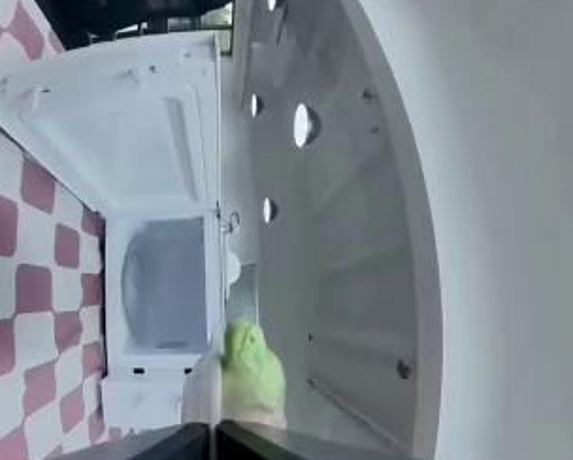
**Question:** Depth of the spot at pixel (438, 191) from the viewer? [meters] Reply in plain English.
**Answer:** The depth is 1.65 m.

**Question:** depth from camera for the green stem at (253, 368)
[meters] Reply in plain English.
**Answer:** Around 0.11 m.

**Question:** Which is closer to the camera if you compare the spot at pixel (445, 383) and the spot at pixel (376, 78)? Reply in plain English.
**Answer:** It looks like the spot at pixel (445, 383) is nearer.

